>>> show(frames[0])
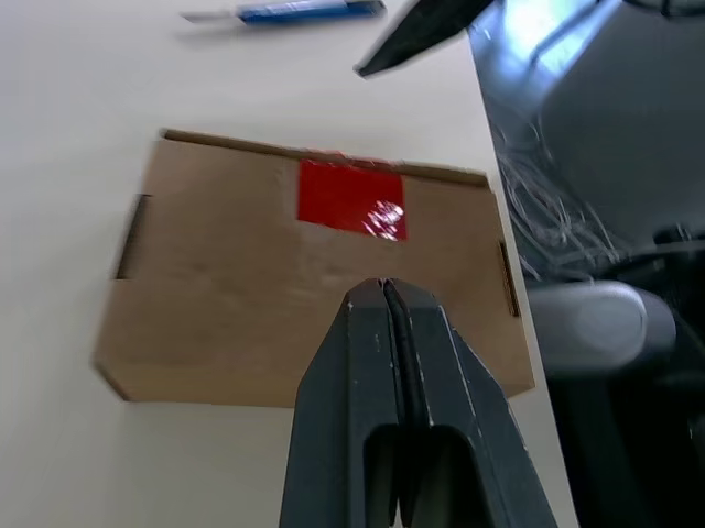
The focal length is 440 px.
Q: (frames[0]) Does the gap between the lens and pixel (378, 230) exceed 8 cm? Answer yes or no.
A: yes
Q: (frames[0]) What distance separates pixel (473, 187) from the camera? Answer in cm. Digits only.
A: 17.6
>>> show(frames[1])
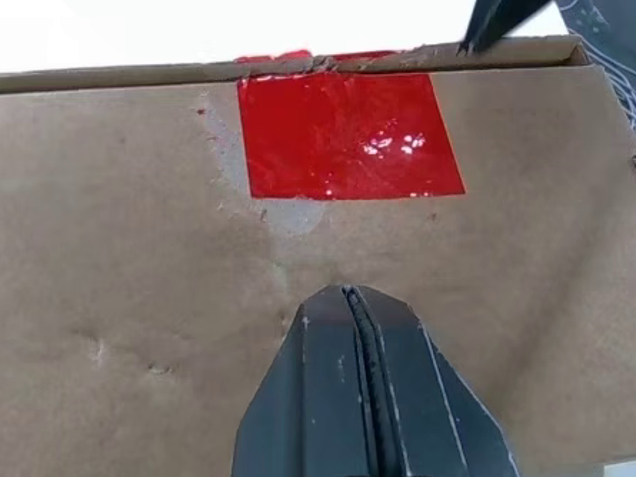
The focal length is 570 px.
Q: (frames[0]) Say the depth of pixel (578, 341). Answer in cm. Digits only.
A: 32.4
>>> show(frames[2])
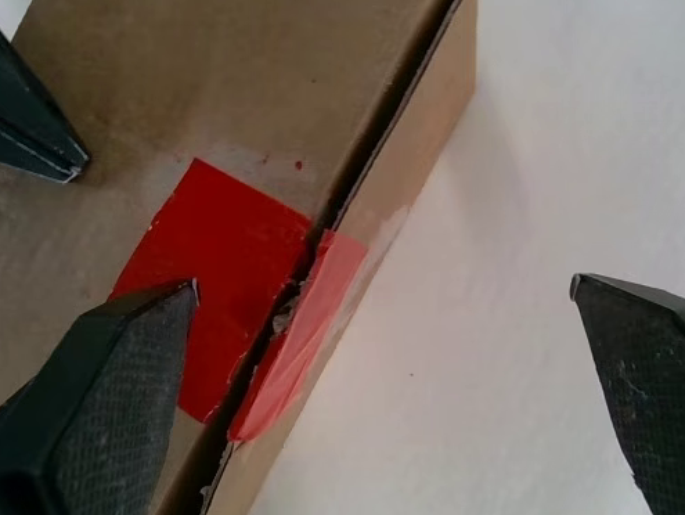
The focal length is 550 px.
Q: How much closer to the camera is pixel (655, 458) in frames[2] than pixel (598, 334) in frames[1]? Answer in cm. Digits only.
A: 2.3
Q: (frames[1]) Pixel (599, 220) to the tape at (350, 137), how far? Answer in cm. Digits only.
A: 5.2
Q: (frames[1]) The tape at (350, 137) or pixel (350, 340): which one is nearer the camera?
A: pixel (350, 340)
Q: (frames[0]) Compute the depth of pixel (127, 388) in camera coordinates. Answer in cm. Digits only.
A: 14.7
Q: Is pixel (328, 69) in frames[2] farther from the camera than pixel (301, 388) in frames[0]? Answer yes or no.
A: yes
